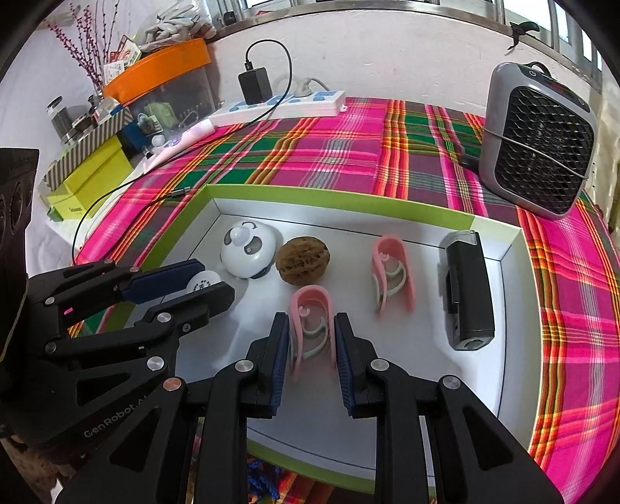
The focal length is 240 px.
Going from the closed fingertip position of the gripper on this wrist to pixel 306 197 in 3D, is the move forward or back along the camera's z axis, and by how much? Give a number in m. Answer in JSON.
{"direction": "forward", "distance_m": 0.027}

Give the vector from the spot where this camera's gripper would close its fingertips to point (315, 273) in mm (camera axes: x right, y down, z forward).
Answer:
(3, -29, 4)

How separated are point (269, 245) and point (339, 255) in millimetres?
46

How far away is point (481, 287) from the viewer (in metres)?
0.097

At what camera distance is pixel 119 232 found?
0.237m

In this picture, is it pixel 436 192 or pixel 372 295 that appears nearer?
pixel 372 295

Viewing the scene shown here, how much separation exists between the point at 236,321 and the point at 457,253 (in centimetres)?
13.8

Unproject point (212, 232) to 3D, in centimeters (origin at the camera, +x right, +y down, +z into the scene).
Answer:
(-8.2, -2.4, 19.3)

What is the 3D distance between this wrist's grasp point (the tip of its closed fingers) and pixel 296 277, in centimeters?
2.8

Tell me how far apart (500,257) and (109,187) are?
0.577 m

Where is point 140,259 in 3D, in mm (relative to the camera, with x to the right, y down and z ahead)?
(-168, 0, 195)

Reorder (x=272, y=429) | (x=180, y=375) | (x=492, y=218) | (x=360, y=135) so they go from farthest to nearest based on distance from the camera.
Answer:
1. (x=360, y=135)
2. (x=492, y=218)
3. (x=180, y=375)
4. (x=272, y=429)

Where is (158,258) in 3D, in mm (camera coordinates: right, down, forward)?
(-109, -2, 149)

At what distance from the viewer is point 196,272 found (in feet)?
0.475

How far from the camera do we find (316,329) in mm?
114

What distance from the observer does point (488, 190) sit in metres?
0.173

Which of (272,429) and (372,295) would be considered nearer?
(272,429)

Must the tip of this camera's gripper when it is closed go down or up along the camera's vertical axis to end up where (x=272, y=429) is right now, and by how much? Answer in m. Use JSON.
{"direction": "down", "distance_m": 0.051}

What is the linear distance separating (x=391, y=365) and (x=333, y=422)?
0.167 feet

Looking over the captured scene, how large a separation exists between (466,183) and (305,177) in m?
0.158

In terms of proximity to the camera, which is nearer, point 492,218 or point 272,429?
point 272,429

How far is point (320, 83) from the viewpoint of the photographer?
0.359 metres

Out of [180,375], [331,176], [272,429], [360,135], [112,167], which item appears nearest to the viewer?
[272,429]

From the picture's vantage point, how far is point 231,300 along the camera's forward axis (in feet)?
0.440

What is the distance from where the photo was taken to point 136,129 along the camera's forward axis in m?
0.408

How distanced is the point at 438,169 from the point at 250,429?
0.868 feet

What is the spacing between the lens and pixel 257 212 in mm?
186
